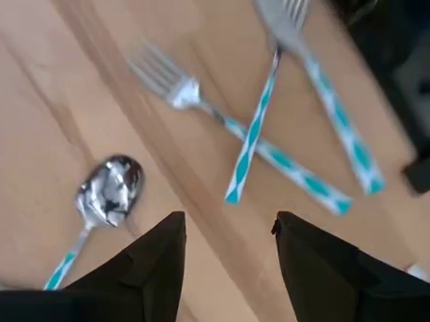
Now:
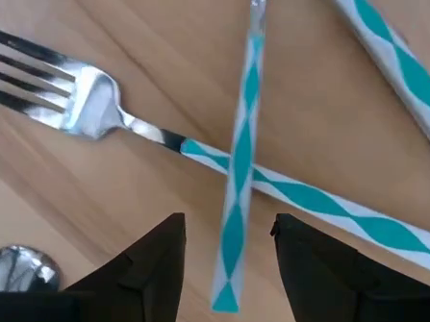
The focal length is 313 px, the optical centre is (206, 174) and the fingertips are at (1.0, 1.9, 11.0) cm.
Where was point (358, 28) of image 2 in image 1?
[317, 84]
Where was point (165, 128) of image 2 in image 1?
[218, 112]
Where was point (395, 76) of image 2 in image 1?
[330, 109]
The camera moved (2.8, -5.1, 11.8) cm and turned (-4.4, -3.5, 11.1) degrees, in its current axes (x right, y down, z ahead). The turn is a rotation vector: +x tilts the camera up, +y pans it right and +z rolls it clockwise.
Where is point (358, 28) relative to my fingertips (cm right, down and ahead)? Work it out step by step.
Match in image 1: (317, 84)
Lens distortion: small
Corrected for the turn = (317, 84) rotated by (4.4, 3.5, -11.1) degrees = (319, 32)
Disparity in x = 319 − 358 = -39 px
Pixels from centre = 319 − 206 = 113 px
Depth = (focal length × move right − pixels from centre × move ahead) / disparity = (313 × 2.8 − 113 × 11.8) / (-39) = (876.4 − 1333.4) / (-39) = -457 / (-39) = 11.7 cm
Right of the camera = (x − centre x) × depth / focal length = (358 − 206) × 11.7 / 313 = 5.7 cm
Down from the camera = (y − centre y) × depth / focal length = (28 − 174) × 11.7 / 313 = -5.5 cm
From the fingertips = (right, down, depth) − fingertips = (5.7, -5.5, 11.7) − (1.0, 1.9, 11.0) = (4.7, -7.4, 0.7) cm
Between the fingers? no
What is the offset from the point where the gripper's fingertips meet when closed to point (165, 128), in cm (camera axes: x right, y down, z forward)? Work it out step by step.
Match in image 1: (218, 112)
Lens distortion: small
Corrected for the turn = (218, 112) rotated by (4.4, 3.5, -11.1) degrees = (223, 83)
Disparity in x = 223 − 165 = 58 px
Pixels from centre = 223 − 206 = 17 px
Depth = (focal length × move right − pixels from centre × move ahead) / disparity = (313 × 2.8 − 17 × 11.8) / 58 = (876.4 − 200.6) / 58 = 675.8 / 58 = 11.7 cm
Right of the camera = (x − centre x) × depth / focal length = (165 − 206) × 11.7 / 313 = -1.5 cm
Down from the camera = (y − centre y) × depth / focal length = (128 − 174) × 11.7 / 313 = -1.7 cm
From the fingertips = (right, down, depth) − fingertips = (-1.5, -1.7, 11.7) − (1.0, 1.9, 11.0) = (-2.5, -3.6, 0.7) cm
Between the fingers? no
